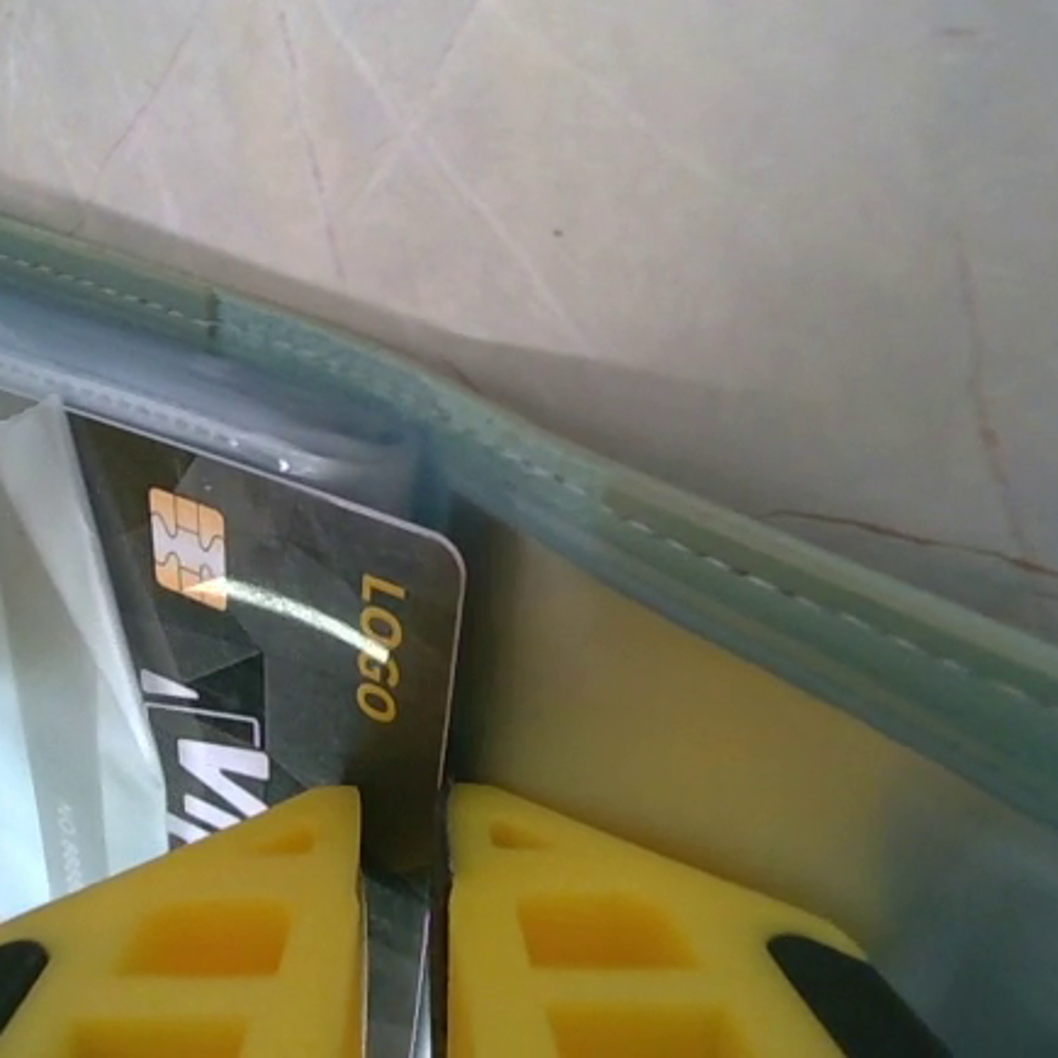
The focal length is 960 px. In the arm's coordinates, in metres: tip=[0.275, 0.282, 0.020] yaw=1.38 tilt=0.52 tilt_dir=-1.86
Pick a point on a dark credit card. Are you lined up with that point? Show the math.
Dark credit card: pixel (290, 623)
Going straight down, the gripper lands at: (402, 837)
Gap right in the picture ≈ -0.010 m
Gap up in the picture ≈ 0.022 m
Picture right, in the arm's axes = (cos(yaw), sin(yaw)) = (cos(1.38), sin(1.38)) = (0.190, 0.982)
Picture up, in the arm's axes = (-sin(yaw), cos(yaw)) = (-0.982, 0.190)
Move = gap right * picture right + gap up * picture up = -0.010 * (0.190, 0.982) + 0.022 * (-0.982, 0.190) = (-0.024, -0.006) m
New position = tip + move = (0.275, 0.282) + (-0.024, -0.006) = (0.251, 0.276) m
Length of the move = sqrt((-0.024)^2 + (-0.006)^2) = 0.025 m
Lined up (within 0.02 m)? 0.025 >= 0.02, so no
